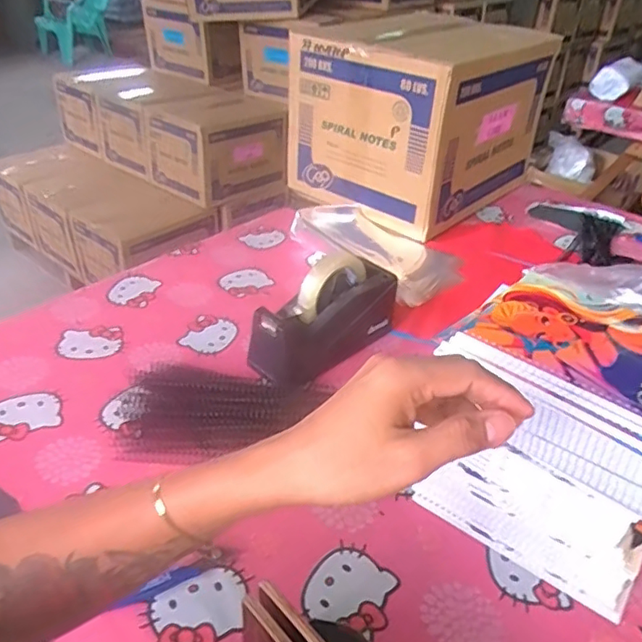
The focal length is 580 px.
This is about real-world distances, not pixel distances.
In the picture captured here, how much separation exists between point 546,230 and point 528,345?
28.86 inches

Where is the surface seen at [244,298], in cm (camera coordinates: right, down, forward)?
(-11.8, -3.5, 89.0)

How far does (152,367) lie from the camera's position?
2.352ft

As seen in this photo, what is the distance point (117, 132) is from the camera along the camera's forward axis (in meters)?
2.524

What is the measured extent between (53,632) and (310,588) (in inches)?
8.82

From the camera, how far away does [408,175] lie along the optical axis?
1.020 metres

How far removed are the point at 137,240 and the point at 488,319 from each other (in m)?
1.872

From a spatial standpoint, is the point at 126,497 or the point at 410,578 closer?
the point at 126,497

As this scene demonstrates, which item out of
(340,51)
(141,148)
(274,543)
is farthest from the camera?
(141,148)

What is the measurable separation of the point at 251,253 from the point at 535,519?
0.660 metres

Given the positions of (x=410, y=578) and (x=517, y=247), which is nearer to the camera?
(x=410, y=578)

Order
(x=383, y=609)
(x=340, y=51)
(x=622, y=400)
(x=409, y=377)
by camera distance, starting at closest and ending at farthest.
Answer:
(x=409, y=377), (x=622, y=400), (x=383, y=609), (x=340, y=51)

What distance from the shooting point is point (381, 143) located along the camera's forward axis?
1.040m

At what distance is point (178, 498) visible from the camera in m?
0.313

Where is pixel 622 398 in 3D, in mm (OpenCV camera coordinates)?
(224, 57, 431)

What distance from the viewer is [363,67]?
103.3cm

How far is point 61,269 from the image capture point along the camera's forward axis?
8.611 feet

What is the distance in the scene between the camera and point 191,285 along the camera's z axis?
902mm

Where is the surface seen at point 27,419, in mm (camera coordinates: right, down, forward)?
(-331, 111, 652)

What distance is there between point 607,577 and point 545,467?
10.1cm

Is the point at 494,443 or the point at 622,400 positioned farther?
the point at 622,400

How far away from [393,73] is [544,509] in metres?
0.803

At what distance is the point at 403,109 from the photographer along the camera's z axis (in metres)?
0.986
